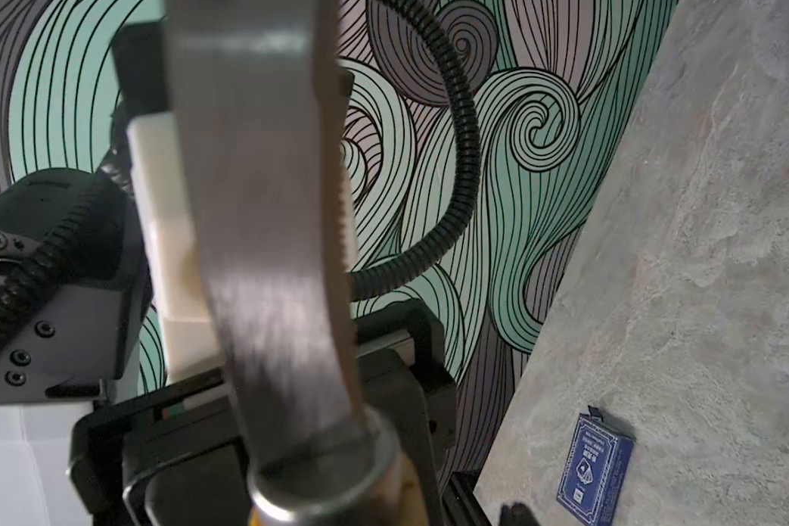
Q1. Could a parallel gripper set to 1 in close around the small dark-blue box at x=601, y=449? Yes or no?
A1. No

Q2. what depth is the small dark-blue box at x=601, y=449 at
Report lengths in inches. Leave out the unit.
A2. 20

